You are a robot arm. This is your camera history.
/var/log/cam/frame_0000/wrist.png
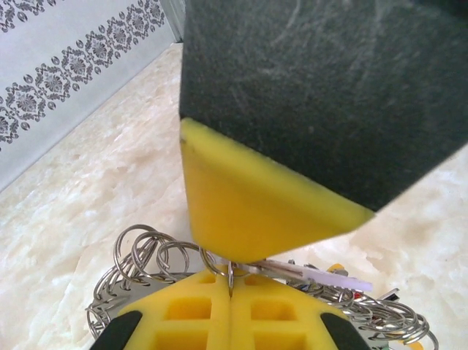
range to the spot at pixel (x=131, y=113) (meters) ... 0.506
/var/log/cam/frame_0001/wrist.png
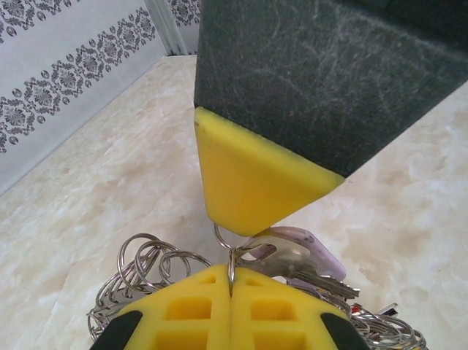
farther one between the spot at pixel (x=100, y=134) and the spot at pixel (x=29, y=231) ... spot at pixel (x=100, y=134)
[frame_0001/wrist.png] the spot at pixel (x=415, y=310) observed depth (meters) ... 0.194
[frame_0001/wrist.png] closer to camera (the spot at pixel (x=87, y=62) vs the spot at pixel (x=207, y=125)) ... spot at pixel (x=207, y=125)
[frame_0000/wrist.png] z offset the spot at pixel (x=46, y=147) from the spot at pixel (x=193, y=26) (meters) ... 0.480
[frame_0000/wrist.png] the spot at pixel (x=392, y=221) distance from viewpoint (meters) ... 0.240
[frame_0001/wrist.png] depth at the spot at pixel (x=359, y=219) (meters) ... 0.253
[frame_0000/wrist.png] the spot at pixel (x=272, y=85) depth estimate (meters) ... 0.043
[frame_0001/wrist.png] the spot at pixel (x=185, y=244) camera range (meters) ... 0.289
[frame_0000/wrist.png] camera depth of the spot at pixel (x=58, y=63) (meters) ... 0.527
